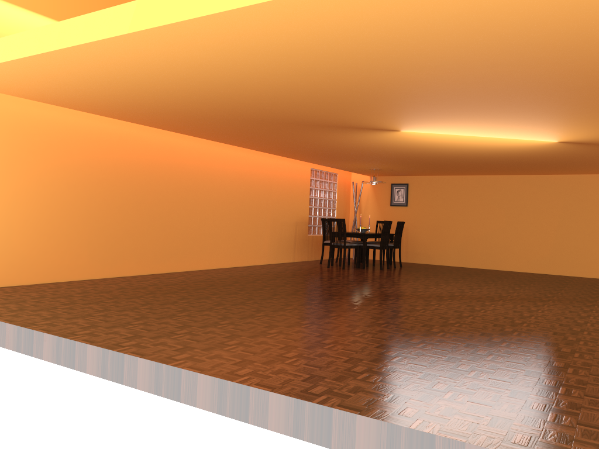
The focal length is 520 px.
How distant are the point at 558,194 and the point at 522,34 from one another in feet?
23.4

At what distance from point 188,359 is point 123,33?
5.85ft

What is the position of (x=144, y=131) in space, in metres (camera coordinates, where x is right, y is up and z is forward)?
(-1.86, 1.12, 6.24)

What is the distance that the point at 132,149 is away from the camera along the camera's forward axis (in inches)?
240

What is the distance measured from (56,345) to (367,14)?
253cm

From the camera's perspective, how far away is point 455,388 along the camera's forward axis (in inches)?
95.0

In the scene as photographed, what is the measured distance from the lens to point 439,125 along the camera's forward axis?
16.4 ft

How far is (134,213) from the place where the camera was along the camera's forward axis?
6.16 metres

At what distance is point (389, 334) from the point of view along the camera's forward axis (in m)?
3.52

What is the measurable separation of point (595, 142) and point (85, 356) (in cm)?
533

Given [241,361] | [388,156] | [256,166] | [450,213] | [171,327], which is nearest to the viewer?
[241,361]

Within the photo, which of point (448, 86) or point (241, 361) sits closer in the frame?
point (241, 361)

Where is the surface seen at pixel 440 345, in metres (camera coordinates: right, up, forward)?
(0.89, -0.76, 3.26)

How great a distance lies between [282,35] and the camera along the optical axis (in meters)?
2.71

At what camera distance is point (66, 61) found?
335 cm

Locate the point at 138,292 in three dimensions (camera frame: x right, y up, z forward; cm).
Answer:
(-152, -64, 490)

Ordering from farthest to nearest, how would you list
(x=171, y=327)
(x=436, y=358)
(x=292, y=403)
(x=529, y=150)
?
1. (x=529, y=150)
2. (x=171, y=327)
3. (x=436, y=358)
4. (x=292, y=403)

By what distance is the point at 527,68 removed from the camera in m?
3.09

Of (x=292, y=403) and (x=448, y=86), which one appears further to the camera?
(x=448, y=86)

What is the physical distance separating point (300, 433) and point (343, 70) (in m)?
2.19

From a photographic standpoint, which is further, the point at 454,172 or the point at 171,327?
the point at 454,172

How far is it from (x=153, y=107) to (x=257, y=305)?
2.02 metres

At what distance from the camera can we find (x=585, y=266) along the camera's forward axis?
8628 millimetres
